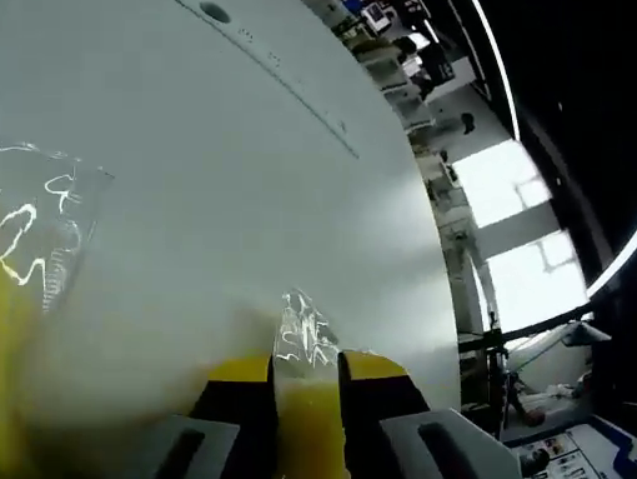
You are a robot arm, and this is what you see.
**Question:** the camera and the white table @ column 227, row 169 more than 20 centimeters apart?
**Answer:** No.

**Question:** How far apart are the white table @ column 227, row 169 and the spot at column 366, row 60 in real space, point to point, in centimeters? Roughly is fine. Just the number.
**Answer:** 243

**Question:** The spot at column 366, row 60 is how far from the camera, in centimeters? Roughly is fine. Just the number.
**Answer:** 195

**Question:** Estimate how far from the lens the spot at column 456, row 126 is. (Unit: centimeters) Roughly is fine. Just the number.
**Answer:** 287

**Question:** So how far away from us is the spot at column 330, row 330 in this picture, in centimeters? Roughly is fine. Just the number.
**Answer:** 17

